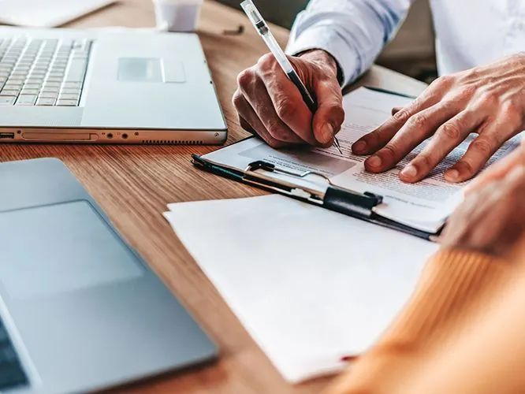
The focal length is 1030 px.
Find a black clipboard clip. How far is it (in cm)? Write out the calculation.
Location: (314, 195)
Edges: (244, 171), (377, 206)
Size in pixels = sqrt((377 - 244)**2 + (206 - 171)**2) = 138 px
Physical size ~ 10.7 cm
Depth = focal length * physical size / size in pixels = 1030 * 10.7 / 138 = 79.9 cm
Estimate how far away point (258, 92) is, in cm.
92.8
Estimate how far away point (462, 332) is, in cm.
57.8
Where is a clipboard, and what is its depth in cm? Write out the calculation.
Location: (312, 195)
Edges: (194, 155), (442, 226)
Size in pixels = sqrt((442 - 194)**2 + (226 - 155)**2) = 258 px
Physical size ~ 20.4 cm
Depth = focal length * physical size / size in pixels = 1030 * 20.4 / 258 = 81.4 cm
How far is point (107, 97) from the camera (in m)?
0.95
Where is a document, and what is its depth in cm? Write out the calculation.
Location: (352, 172)
Edges: (203, 156), (463, 184)
Size in pixels = sqrt((463 - 203)**2 + (184 - 156)**2) = 262 px
Physical size ~ 22.1 cm
Depth = focal length * physical size / size in pixels = 1030 * 22.1 / 262 = 86.9 cm
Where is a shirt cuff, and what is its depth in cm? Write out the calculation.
Location: (330, 47)
Edges: (299, 35), (358, 68)
Size in pixels = sqrt((358 - 299)**2 + (68 - 35)**2) = 68 px
Physical size ~ 7.1 cm
Depth = focal length * physical size / size in pixels = 1030 * 7.1 / 68 = 107.5 cm
